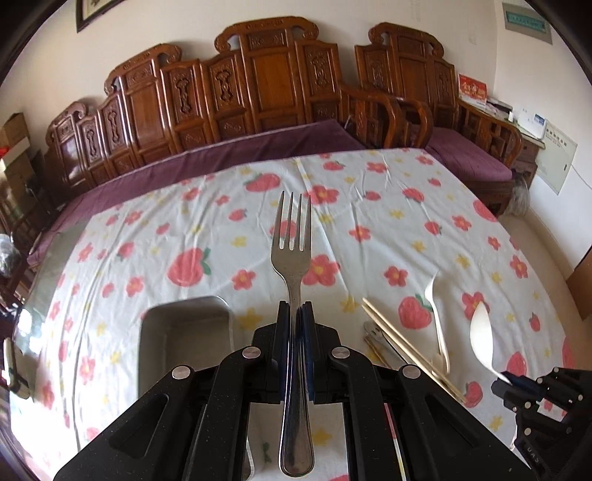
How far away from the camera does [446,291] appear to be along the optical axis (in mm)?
271

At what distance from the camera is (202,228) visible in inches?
15.87

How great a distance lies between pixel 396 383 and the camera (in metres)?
0.063

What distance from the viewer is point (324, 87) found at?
3.040 feet

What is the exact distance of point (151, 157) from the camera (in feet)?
3.300

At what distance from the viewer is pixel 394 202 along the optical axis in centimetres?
40.4

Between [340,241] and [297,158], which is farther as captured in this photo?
[297,158]

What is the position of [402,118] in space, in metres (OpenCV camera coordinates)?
(0.329, -0.408, 0.556)

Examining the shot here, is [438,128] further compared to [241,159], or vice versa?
[438,128]

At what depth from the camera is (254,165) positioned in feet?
1.776

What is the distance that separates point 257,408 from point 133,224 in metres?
0.486

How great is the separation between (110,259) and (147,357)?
0.306m

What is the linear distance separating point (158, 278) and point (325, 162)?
0.443 m

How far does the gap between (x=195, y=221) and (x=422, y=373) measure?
442 millimetres

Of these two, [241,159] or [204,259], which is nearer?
[204,259]

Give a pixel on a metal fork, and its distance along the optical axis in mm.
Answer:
(292,255), 155 mm

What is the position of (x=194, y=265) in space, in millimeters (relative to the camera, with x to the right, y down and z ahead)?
(-165, 23, 344)

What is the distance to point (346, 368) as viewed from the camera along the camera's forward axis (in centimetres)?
7.0
